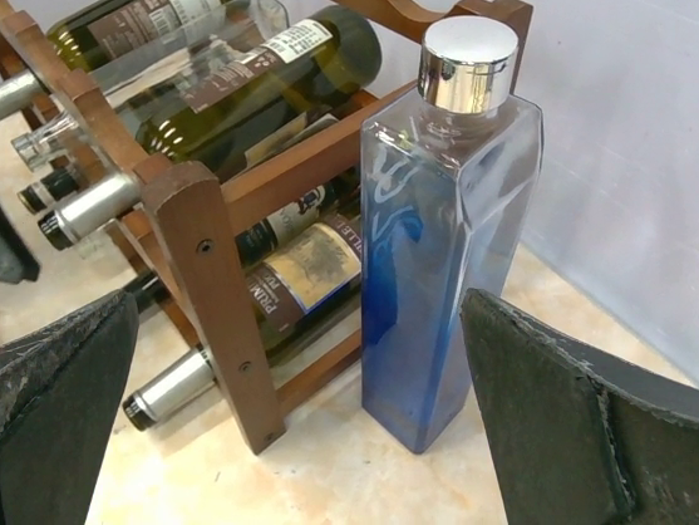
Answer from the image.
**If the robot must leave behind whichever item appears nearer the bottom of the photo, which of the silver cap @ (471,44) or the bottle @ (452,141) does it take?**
The silver cap

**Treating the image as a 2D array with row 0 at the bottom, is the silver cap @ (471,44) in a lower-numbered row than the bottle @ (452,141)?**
No

